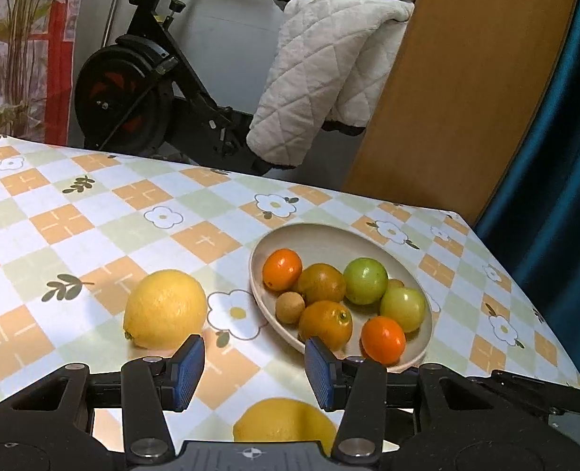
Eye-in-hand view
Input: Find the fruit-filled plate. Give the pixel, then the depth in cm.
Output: [322, 238], 40.9 cm
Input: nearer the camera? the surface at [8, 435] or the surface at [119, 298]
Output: surface at [8, 435]
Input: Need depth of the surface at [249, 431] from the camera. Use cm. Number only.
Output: 17.2
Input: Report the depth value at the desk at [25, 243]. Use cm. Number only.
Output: 27.2
